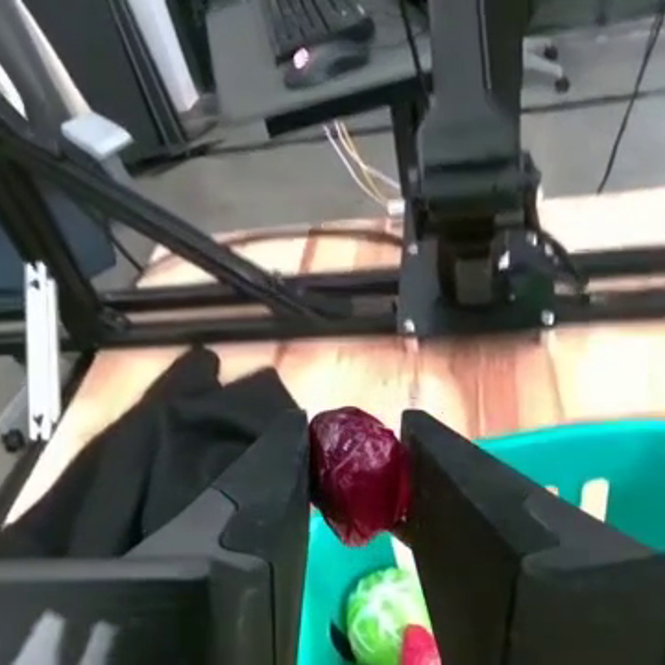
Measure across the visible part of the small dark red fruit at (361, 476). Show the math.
True span ≈ 2.1 cm
Edges: (358, 408), (364, 544)
Span in the image = √((364 − 358)² + (544 − 408)²) = 136 px
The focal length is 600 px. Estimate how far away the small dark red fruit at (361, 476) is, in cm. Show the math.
Depth = focal length × true span ÷ span in the image = 600 × 2.1 ÷ 136 = 9.3 cm
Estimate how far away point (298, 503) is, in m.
0.079
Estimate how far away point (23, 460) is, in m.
0.505
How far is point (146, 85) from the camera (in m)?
2.853
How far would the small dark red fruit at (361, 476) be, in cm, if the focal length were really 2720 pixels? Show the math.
Depth = focal length × true span ÷ span in the image = 2720 × 2.1 ÷ 136 = 42.0 cm
